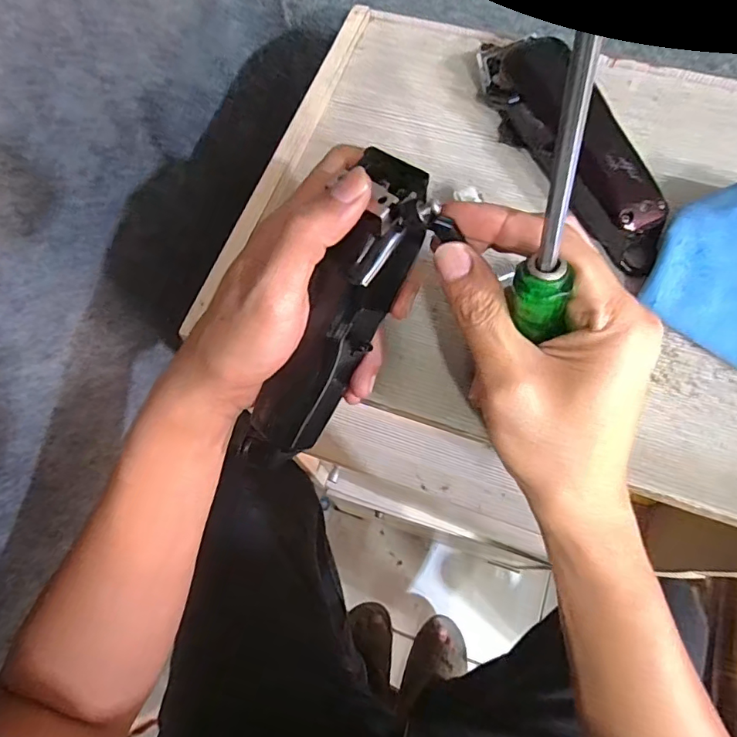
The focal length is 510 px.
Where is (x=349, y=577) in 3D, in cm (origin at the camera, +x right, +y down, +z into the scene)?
(-4.1, 45.7, 111.4)

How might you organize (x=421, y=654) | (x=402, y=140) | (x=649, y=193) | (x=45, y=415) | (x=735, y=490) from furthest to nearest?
(x=421, y=654), (x=45, y=415), (x=402, y=140), (x=649, y=193), (x=735, y=490)

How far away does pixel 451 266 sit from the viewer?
22.3 cm

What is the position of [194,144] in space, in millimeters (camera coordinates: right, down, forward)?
(-167, -215, 487)

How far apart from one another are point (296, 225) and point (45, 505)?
0.37 m

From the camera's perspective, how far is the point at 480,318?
21.5 centimetres

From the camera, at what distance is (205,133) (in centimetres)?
49.9

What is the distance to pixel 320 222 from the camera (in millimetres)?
211

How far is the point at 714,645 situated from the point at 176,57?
3.010ft

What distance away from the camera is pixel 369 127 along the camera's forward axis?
14.13 inches

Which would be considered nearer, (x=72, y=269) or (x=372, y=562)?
(x=72, y=269)

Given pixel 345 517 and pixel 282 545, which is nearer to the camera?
pixel 282 545

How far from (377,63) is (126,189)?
22.3cm

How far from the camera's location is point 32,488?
0.41 metres

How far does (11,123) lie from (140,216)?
13.6 centimetres

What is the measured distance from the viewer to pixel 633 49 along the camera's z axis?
39.5 cm

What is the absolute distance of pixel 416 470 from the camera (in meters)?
0.54

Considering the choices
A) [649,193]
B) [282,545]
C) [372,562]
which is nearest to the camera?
[649,193]

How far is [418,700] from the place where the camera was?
808 mm

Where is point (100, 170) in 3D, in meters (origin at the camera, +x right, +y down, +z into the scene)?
(-0.202, -0.150, 0.385)

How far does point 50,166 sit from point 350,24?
9.41 inches

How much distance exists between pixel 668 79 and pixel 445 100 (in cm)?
15.6

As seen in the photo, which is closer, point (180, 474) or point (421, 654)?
point (180, 474)
